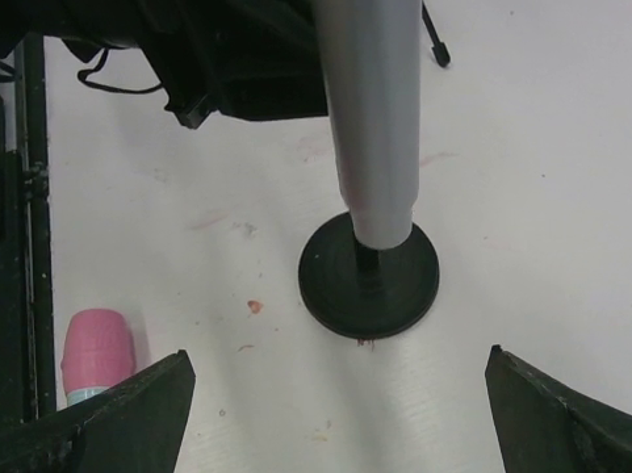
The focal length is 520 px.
the pink microphone left/right from fingers (meters; count left as positive)	+0.17
approach-axis distance from the fingertips to the pink microphone (meters)	0.11
